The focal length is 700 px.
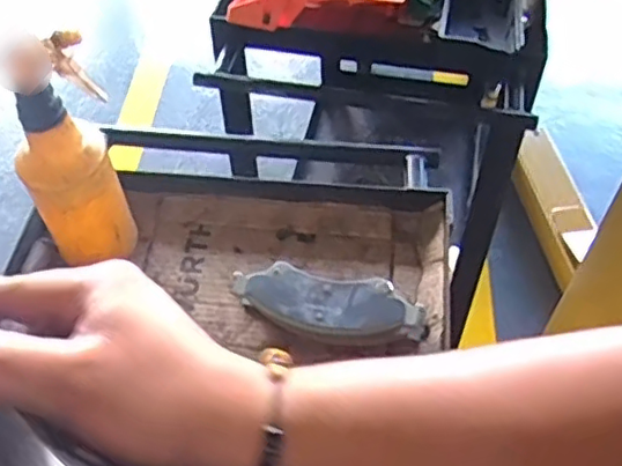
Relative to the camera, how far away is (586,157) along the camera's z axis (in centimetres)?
174.4

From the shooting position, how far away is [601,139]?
5.918 feet

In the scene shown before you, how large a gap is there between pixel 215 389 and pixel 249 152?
0.600m

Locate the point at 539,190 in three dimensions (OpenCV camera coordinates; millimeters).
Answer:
(504, -96, 1584)

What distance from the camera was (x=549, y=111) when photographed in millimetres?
1858

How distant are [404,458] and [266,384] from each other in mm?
60

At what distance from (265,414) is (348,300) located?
424 mm

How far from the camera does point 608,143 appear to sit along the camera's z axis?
1804mm

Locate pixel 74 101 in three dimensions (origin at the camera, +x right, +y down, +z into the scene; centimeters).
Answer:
(-68.7, -38.3, 198.2)

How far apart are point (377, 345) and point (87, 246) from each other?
0.990 feet

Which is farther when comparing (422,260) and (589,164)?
(589,164)

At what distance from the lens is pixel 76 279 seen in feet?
0.934

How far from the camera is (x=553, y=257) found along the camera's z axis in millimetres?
1564

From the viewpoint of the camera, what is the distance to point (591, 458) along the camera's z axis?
11.50 inches

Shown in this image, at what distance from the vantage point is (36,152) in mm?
609

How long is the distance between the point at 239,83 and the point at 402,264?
35.4 centimetres

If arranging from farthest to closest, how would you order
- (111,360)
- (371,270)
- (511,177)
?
(511,177) → (371,270) → (111,360)

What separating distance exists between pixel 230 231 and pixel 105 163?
0.170m

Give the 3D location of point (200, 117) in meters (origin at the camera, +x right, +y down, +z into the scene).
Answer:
(-0.315, -0.329, 1.968)

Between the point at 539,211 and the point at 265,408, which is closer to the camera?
the point at 265,408

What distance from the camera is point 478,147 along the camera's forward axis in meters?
1.528

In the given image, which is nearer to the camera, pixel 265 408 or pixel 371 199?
pixel 265 408

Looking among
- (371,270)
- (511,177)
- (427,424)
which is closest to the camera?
(427,424)
